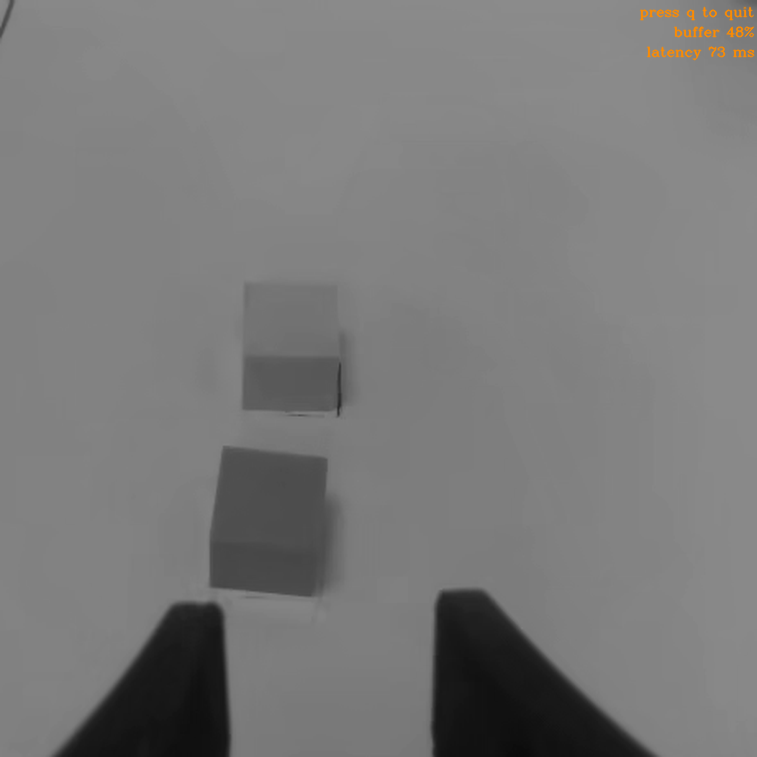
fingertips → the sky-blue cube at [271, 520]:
25 centimeters.
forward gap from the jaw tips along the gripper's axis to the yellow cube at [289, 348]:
29 centimeters.
